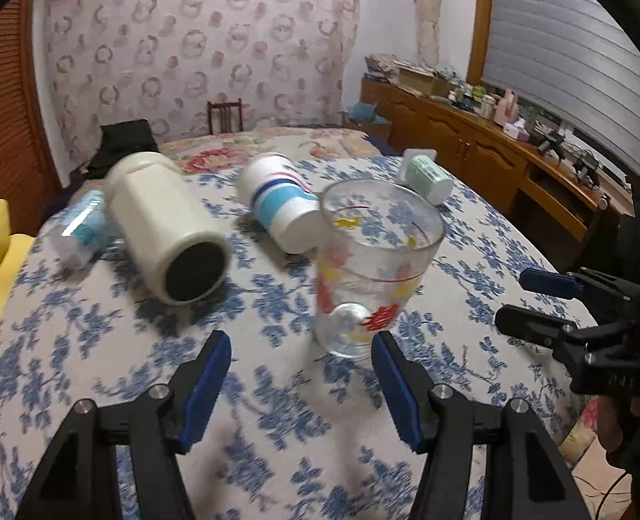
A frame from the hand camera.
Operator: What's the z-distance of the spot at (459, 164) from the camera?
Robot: About 1308 mm.
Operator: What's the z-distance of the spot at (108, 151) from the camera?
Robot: About 834 mm.
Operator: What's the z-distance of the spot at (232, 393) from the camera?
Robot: About 154 mm.
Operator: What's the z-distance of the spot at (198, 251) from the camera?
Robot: About 172 mm.
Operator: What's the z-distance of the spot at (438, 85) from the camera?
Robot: About 1343 mm.
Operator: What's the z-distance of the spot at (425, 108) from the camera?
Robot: About 1416 mm.
